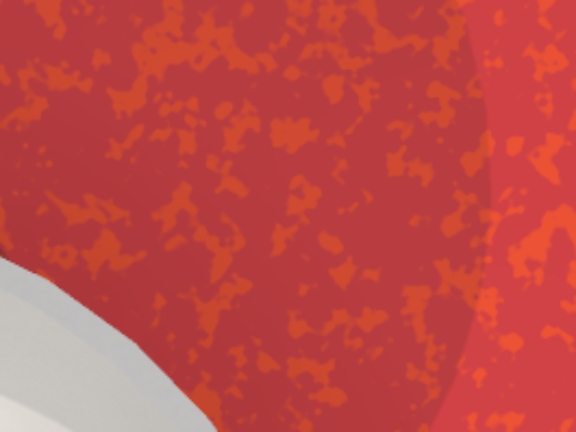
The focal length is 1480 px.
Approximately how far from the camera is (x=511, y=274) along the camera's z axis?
0.635ft

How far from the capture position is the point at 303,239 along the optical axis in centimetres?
19.1

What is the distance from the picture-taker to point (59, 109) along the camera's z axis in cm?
18.9

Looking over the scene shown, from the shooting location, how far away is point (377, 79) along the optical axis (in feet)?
0.632

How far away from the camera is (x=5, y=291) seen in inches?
6.02

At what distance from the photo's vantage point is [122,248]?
18.9 cm
